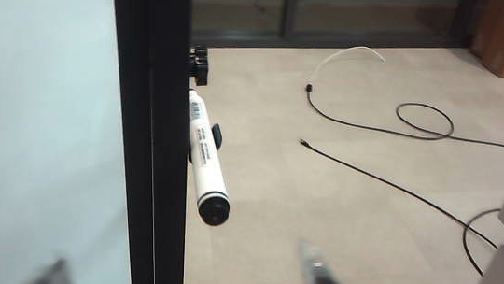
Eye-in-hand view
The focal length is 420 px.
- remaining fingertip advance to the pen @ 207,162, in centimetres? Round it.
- roughly 11 cm
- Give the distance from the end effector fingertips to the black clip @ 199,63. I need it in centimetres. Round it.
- roughly 14 cm
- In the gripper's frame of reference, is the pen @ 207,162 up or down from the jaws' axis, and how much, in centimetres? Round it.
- 6 cm down
